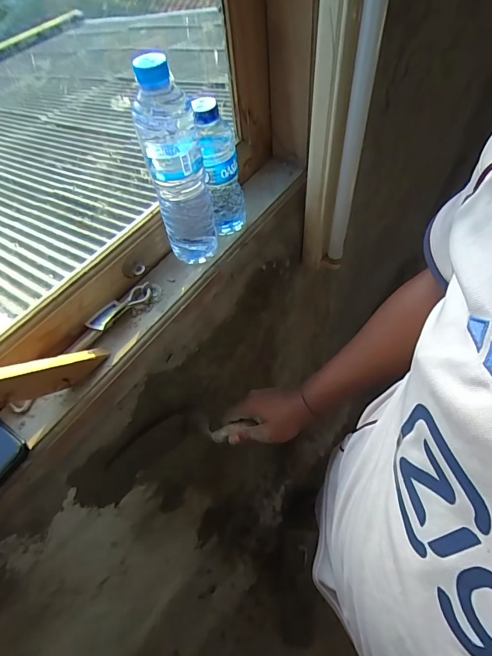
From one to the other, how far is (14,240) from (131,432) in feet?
7.072

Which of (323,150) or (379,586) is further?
(323,150)

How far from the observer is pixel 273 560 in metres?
1.203

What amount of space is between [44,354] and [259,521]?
1.064 m

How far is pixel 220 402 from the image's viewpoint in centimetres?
69.1

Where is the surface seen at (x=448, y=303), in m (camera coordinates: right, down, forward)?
(0.124, -0.015, 0.235)

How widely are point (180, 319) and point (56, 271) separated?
1757 millimetres

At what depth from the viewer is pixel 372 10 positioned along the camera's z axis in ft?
1.361

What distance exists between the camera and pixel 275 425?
1.759ft

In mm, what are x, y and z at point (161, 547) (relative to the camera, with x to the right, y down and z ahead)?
(-187, 487, 855)

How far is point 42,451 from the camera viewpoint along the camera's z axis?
405mm

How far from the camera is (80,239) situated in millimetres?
2150

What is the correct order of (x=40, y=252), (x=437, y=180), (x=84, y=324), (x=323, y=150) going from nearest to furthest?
1. (x=84, y=324)
2. (x=323, y=150)
3. (x=437, y=180)
4. (x=40, y=252)

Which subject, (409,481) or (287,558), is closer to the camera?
(409,481)

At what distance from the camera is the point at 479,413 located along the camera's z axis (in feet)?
0.608

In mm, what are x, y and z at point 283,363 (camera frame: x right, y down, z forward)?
(85, 81, 884)

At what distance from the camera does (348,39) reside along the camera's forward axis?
440 mm

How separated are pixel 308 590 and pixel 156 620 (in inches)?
17.40

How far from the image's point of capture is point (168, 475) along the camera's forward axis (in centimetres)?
66.8

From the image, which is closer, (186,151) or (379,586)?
(379,586)

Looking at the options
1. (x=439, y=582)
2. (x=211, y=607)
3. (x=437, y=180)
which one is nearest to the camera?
(x=439, y=582)

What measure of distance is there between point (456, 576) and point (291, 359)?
712mm

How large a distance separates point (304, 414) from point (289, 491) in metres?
0.905
